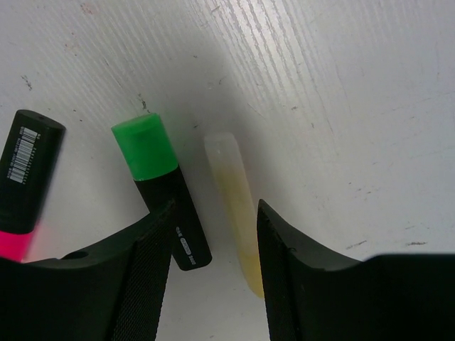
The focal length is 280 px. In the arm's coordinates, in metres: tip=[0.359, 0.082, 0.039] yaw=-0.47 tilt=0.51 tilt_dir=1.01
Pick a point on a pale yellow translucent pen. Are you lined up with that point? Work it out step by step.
Pale yellow translucent pen: pixel (236, 212)
Spot straight below the gripper: (215, 185)
Offset right in the picture ≈ 0.013 m
Offset up in the picture ≈ -0.017 m
Picture right, in the arm's axes = (cos(yaw), sin(yaw)) = (cos(-0.47), sin(-0.47)) = (0.892, -0.453)
Picture up, in the arm's axes = (-sin(yaw), cos(yaw)) = (0.453, 0.892)
Move = offset right · picture right + offset up · picture up = 0.013 · (0.892, -0.453) + (-0.017) · (0.453, 0.892) = (0.004, -0.021) m
Goal = tip + move = (0.359, 0.082) + (0.004, -0.021) = (0.363, 0.061) m
Distance to move = √(0.004² + (-0.021)²) = 0.021 m
Lined up (within 0.02 m)? 0.021 ≥ 0.02, so no
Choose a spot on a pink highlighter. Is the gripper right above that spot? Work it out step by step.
Pink highlighter: pixel (20, 192)
Spot straight below the gripper: (215, 185)
Offset right in the picture ≈ -0.112 m
Offset up in the picture ≈ 0.002 m
Picture right, in the arm's axes = (cos(yaw), sin(yaw)) = (cos(-0.47), sin(-0.47)) = (0.892, -0.453)
Picture up, in the arm's axes = (-sin(yaw), cos(yaw)) = (0.453, 0.892)
Move = offset right · picture right + offset up · picture up = -0.112 · (0.892, -0.453) + 0.002 · (0.453, 0.892) = (-0.099, 0.053) m
Goal = tip + move = (0.359, 0.082) + (-0.099, 0.053) = (0.260, 0.135) m
Distance to move = √((-0.099)² + 0.053²) = 0.112 m
Lined up (within 0.02 m)? 0.112 ≥ 0.02, so no
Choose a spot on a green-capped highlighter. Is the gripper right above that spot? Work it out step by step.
Green-capped highlighter: pixel (161, 190)
Spot straight below the gripper: (215, 185)
Offset right in the picture ≈ -0.031 m
Offset up in the picture ≈ 0.002 m
Picture right, in the arm's axes = (cos(yaw), sin(yaw)) = (cos(-0.47), sin(-0.47)) = (0.892, -0.453)
Picture up, in the arm's axes = (-sin(yaw), cos(yaw)) = (0.453, 0.892)
Move = offset right · picture right + offset up · picture up = -0.031 · (0.892, -0.453) + 0.002 · (0.453, 0.892) = (-0.027, 0.016) m
Goal = tip + move = (0.359, 0.082) + (-0.027, 0.016) = (0.332, 0.098) m
Distance to move = √((-0.027)² + 0.016²) = 0.031 m
Lined up (within 0.02 m)? 0.031 ≥ 0.02, so no
